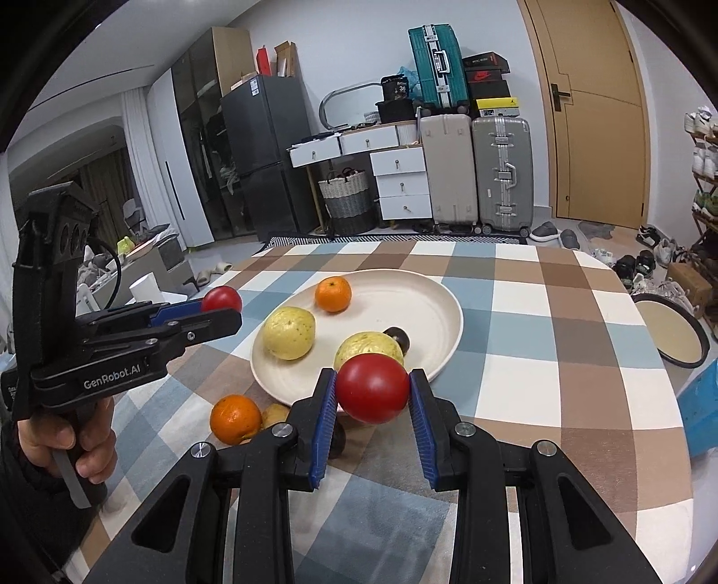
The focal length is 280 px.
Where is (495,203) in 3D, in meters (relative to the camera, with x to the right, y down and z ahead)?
(0.795, -0.691, 1.553)

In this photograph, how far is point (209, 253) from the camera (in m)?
3.012

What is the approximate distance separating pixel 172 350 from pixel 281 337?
0.387ft

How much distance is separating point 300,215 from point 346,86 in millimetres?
1291

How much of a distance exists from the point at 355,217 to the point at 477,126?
1126 millimetres

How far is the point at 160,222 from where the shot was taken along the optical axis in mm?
2771

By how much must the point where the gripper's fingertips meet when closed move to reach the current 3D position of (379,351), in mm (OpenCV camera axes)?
(4, -10, 51)

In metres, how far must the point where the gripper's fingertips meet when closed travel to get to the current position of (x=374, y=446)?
0.071

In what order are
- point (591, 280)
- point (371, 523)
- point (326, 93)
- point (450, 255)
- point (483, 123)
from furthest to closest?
point (326, 93)
point (483, 123)
point (450, 255)
point (591, 280)
point (371, 523)

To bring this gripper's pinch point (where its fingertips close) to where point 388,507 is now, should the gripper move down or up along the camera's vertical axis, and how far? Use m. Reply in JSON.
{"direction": "down", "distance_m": 0.081}

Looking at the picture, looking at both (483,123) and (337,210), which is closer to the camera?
(483,123)

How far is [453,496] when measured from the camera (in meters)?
0.131

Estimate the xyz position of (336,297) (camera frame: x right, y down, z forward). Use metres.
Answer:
(-0.038, -0.014, 0.295)

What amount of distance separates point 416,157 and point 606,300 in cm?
168.4

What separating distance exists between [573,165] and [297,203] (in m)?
2.455

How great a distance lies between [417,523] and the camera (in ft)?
0.399

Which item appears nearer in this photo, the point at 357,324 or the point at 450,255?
the point at 357,324

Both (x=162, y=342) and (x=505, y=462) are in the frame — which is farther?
(x=162, y=342)

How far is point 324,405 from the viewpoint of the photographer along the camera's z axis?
0.094 metres

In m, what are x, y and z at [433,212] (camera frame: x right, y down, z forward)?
(0.427, -0.679, 1.787)

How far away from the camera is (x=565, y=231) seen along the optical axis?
136.2 cm

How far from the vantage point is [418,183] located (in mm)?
1717

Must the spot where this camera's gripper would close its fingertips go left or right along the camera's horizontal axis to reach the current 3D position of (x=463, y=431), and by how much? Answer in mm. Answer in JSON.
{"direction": "right", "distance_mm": 27}

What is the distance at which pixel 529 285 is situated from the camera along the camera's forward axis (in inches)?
11.61

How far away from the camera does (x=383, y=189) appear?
1.833 metres

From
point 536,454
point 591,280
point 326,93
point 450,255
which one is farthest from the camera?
point 326,93

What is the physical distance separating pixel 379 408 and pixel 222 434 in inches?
5.23
